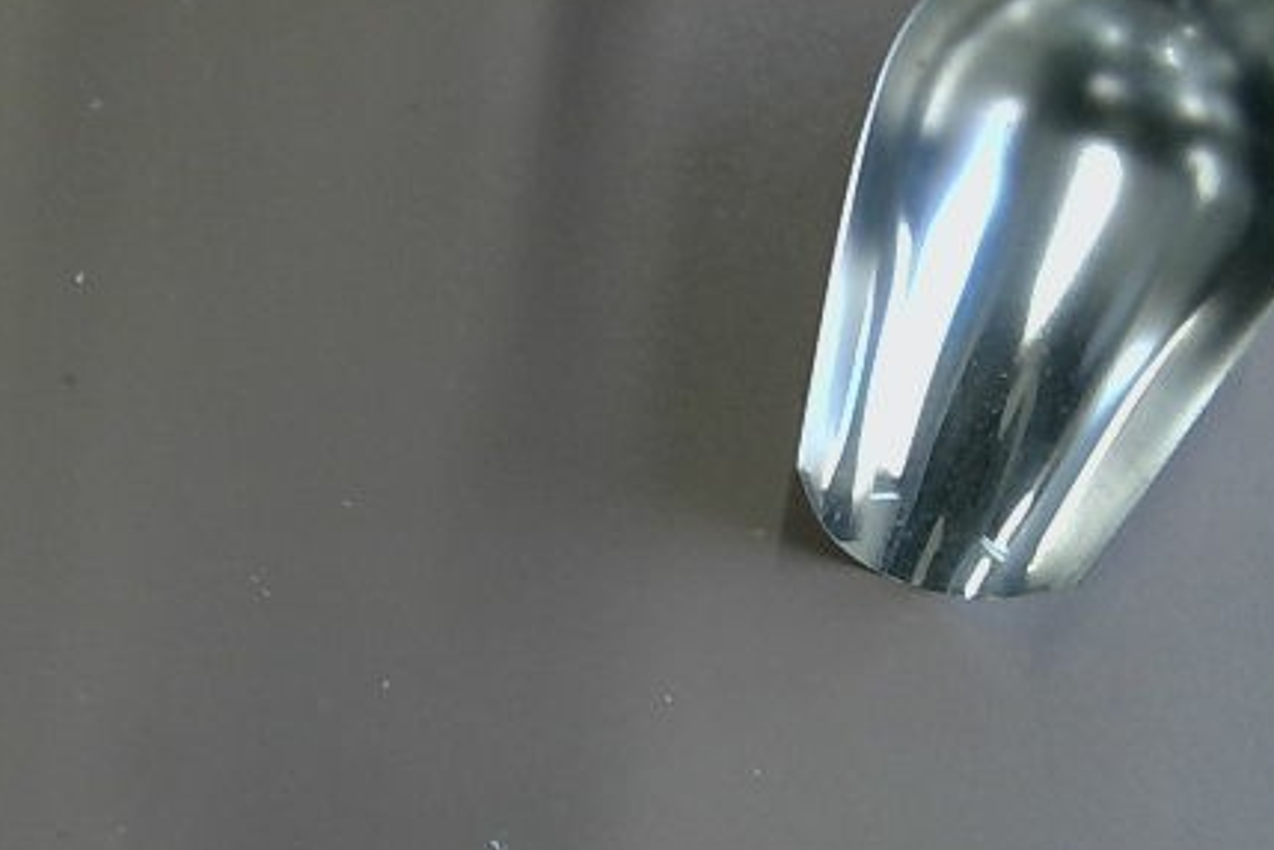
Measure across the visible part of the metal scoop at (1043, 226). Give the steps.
Actual size ≈ 9.2 cm
Edge pixels: (852, 163), (1269, 302)
Apparent size = √((1269 − 852)² + (302 − 163)²) = 440 px
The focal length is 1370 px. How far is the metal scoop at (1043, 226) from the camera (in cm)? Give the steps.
Depth = focal length × actual size ÷ apparent size = 1370 × 9.2 ÷ 440 = 28.6 cm
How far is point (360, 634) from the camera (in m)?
0.32
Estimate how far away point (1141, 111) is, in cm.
29.7
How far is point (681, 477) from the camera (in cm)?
32.3
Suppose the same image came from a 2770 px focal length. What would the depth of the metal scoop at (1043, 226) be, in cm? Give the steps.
Depth = focal length × actual size ÷ apparent size = 2770 × 9.2 ÷ 440 = 57.9 cm
